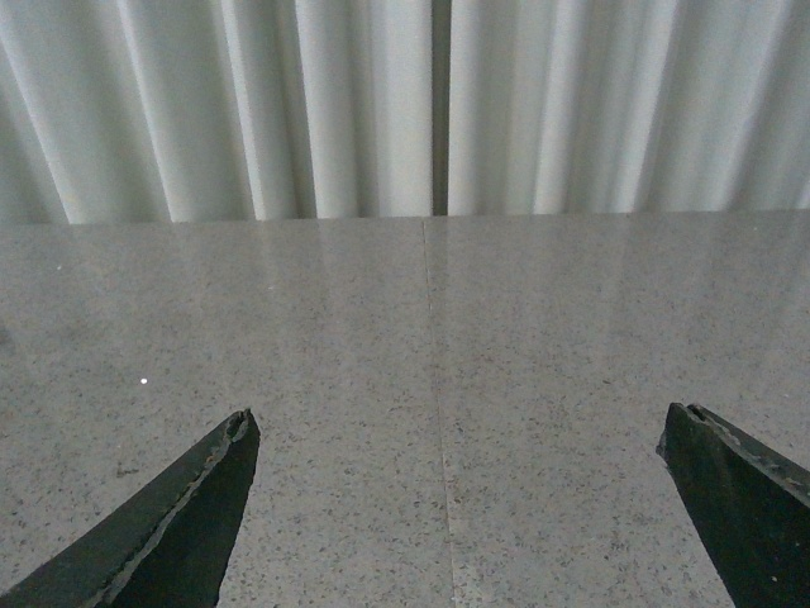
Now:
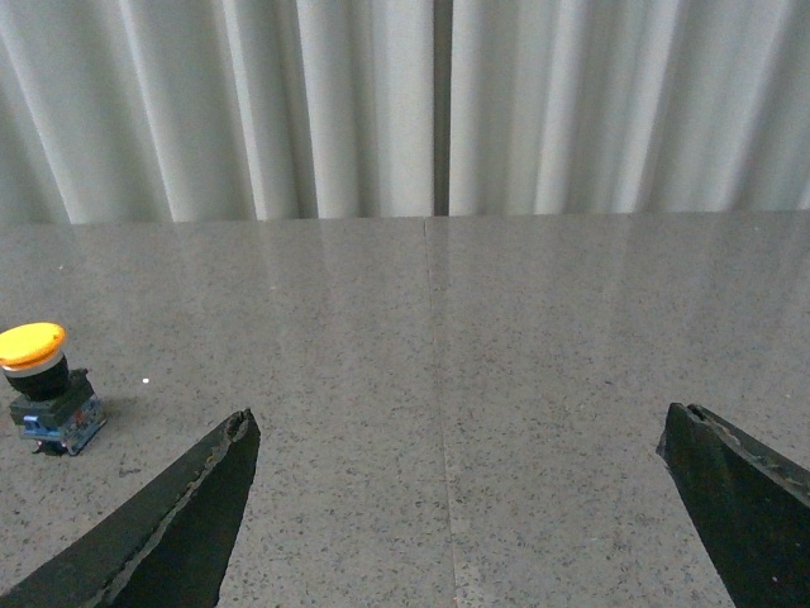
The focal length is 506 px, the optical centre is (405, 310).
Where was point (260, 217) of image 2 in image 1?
[258, 217]
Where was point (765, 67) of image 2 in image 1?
[763, 67]
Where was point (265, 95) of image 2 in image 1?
[263, 95]
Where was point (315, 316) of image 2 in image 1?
[314, 316]
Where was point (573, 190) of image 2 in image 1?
[572, 190]
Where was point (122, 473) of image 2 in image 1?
[119, 473]
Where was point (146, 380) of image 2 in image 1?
[144, 380]
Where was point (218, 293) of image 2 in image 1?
[216, 293]
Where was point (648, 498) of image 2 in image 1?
[646, 497]
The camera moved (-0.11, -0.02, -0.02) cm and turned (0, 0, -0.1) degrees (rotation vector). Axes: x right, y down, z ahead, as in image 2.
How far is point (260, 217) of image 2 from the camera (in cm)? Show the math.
Match in image 1: (258, 217)
Lens distortion: small
Without the rotation = (258, 217) rotated by (0, 0, 0.1) degrees = (258, 217)
Disparity in x = 258 - 260 = -2 px, too small to triangulate
Depth by eye: about 68.2 cm
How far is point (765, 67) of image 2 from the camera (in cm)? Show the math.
Match in image 1: (763, 67)
Lens distortion: small
Without the rotation = (763, 67) rotated by (0, 0, 0.1) degrees = (763, 68)
Disparity in x = 763 - 765 = -2 px, too small to triangulate
Depth by eye: about 59.8 cm
